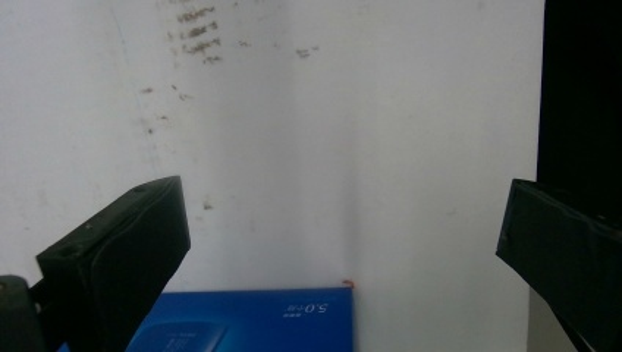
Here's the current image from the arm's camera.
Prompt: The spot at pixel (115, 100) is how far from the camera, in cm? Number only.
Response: 25.1

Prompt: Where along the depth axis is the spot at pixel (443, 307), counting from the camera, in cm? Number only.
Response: 26.3

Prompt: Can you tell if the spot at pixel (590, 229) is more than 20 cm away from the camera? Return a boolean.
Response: false

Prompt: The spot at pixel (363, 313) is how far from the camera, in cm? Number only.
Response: 27.3

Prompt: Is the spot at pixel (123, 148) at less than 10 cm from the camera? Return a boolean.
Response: false

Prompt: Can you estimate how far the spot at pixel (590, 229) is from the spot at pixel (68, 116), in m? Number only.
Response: 0.327

